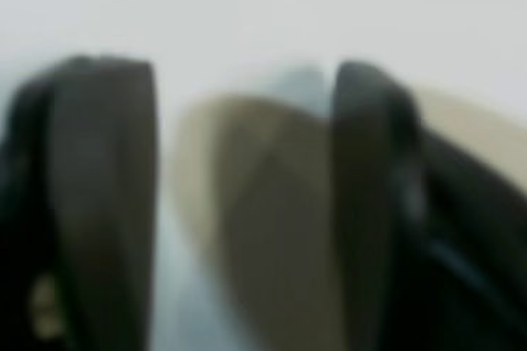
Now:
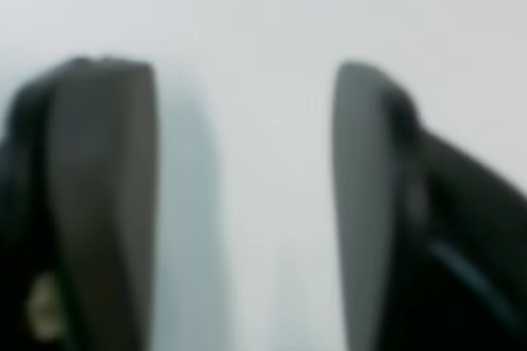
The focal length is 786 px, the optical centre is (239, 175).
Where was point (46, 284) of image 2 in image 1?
on the gripper
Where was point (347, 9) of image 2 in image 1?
out of view
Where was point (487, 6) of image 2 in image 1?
out of view
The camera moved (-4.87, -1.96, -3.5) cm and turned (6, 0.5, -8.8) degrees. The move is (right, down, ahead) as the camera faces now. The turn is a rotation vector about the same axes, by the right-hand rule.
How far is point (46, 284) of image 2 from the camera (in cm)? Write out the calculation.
Match in image 1: it moves with the camera, so can't triangulate
Depth ≈ 8.7 cm
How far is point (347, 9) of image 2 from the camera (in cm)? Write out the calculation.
Match in image 1: out of view, so can't triangulate
Depth ≈ 15.5 cm
